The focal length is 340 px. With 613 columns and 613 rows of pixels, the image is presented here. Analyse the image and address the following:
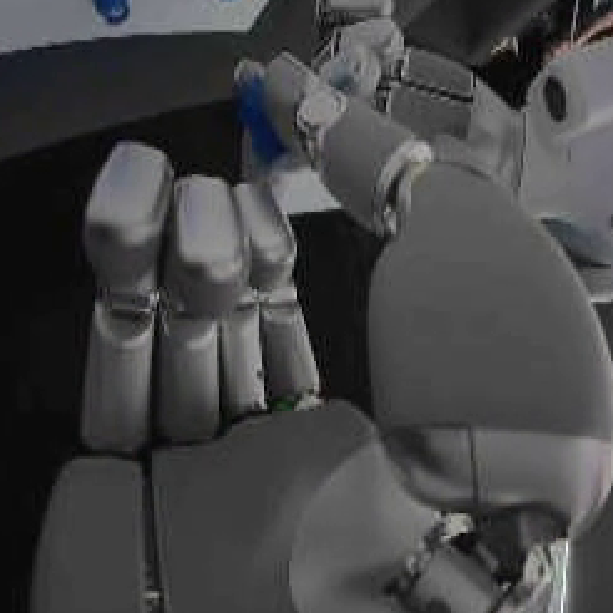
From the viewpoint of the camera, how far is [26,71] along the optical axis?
0.516ft

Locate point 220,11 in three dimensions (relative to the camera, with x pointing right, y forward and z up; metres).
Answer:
(-0.076, 0.230, 0.195)

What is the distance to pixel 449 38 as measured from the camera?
1.137 m

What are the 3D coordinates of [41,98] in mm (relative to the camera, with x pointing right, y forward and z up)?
(-209, 190, 115)

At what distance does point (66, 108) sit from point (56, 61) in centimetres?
5.9

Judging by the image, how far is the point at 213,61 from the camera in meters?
0.309

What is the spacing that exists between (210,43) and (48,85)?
160mm

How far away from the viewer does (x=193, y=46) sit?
0.263 metres

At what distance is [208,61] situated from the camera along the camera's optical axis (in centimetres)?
30.5

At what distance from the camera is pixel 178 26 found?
215 millimetres

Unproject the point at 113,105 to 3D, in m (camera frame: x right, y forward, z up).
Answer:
(-0.190, 0.268, 0.145)

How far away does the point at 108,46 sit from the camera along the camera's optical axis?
196 millimetres

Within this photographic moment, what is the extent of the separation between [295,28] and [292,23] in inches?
0.52

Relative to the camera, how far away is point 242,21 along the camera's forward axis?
0.859 ft

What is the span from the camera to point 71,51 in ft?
0.567
